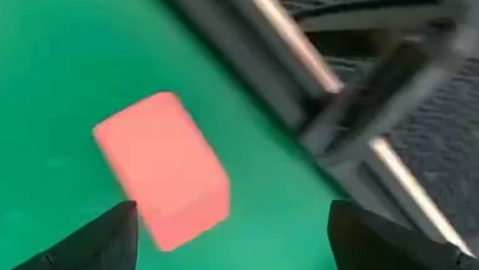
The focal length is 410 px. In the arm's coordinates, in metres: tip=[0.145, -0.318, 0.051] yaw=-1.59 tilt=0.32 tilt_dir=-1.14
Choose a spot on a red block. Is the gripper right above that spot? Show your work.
Red block: at (163, 171)
Going straight down, the gripper lands at: (203, 186)
Error right in the image ~ -0.012 m
Error up in the image ~ 0.005 m
Image right, in the arm's axes = (cos(yaw), sin(yaw)) = (cos(-1.59), sin(-1.59)) = (-0.019, -1.000)
Image up, in the arm's axes = (-sin(yaw), cos(yaw)) = (1.000, -0.019)
Move = error right * image right + error up * image up = -0.012 * (-0.019, -1.000) + 0.005 * (1.000, -0.019) = (0.005, 0.012) m
New position = tip + move = (0.145, -0.318) + (0.005, 0.012) = (0.150, -0.306) m
Distance to move = sqrt(0.005**2 + 0.012**2) = 0.013 m
Lined up (within 0.02 m)? 0.013 < 0.02, so yes
